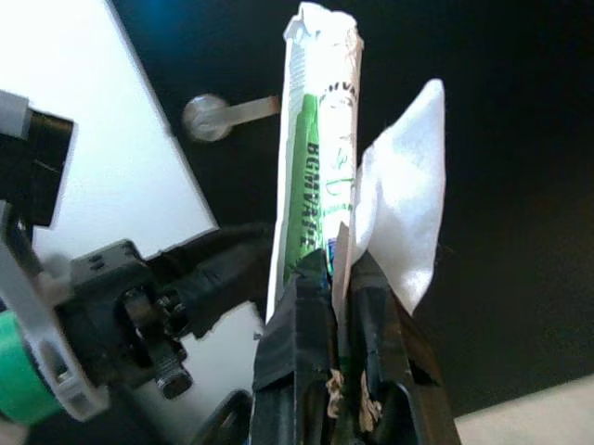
### the spot at pixel (57, 308) or the spot at pixel (266, 95) nearer to camera
the spot at pixel (57, 308)

### The spot at pixel (413, 346) and the spot at pixel (295, 49): which one is nearer to the camera?
the spot at pixel (413, 346)

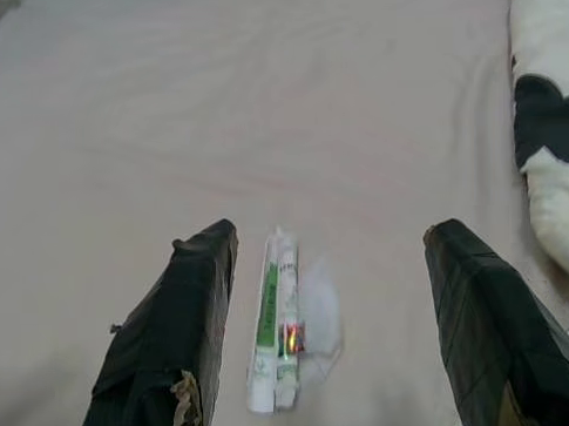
### the small tube at (273, 319) or the spot at pixel (222, 168) nearer to camera
the small tube at (273, 319)

### The spot at pixel (544, 250) and the spot at pixel (204, 78): which one is nearer to the camera?
the spot at pixel (544, 250)

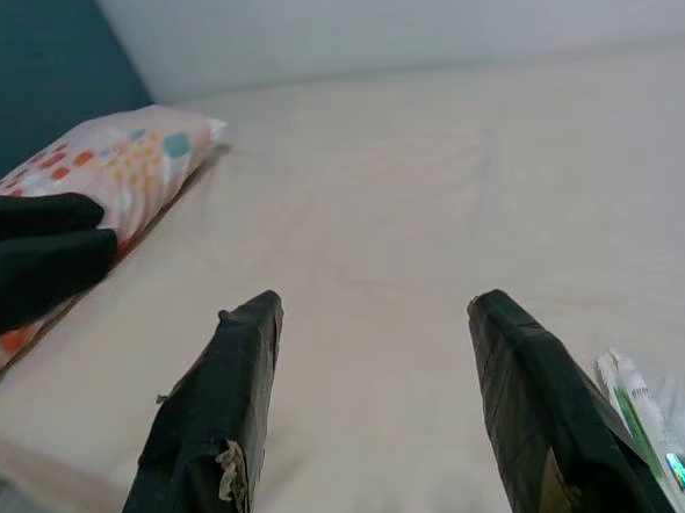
### the dark teal panel at (29, 73) or the spot at pixel (478, 272) nearer to camera
the spot at pixel (478, 272)

### The spot at pixel (266, 147) and the spot at pixel (366, 439): which one is nearer to the camera?
the spot at pixel (366, 439)

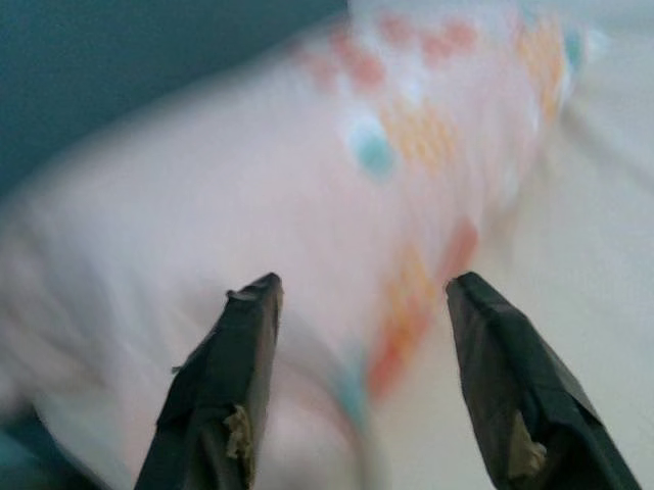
### the pillow at (336, 203) or the spot at pixel (267, 301) nearer to camera
the spot at pixel (267, 301)

### The spot at pixel (370, 200) and the spot at pixel (540, 135): which one is nearer to the camera?
the spot at pixel (370, 200)

